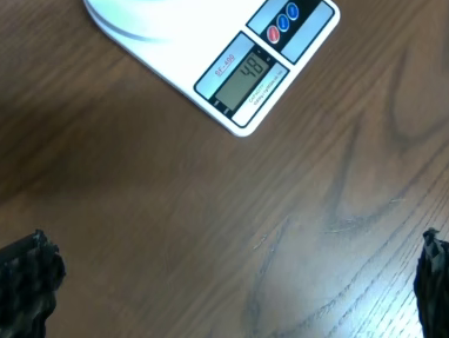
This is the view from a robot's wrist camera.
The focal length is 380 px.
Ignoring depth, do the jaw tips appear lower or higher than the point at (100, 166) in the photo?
Lower.
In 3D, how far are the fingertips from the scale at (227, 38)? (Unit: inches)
About 10.2 inches.
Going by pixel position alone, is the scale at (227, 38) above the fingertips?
Yes.
